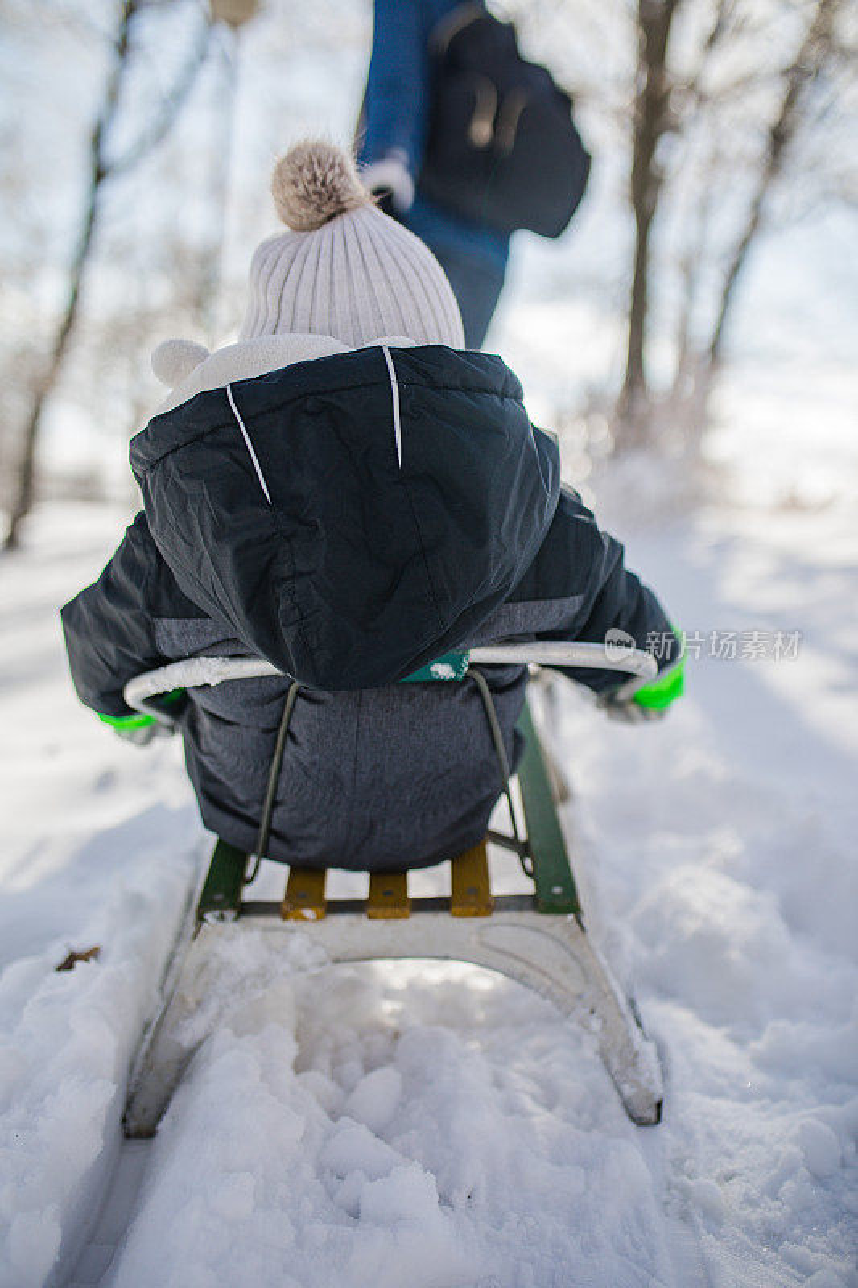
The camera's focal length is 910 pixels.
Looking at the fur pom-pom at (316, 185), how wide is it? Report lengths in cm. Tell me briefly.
Best guess: 8.3 centimeters.
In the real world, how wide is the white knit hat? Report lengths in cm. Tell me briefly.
My estimate is 17.4 centimeters.
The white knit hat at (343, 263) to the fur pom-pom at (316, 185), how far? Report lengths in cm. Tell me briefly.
About 9.5 centimeters, straight-line.
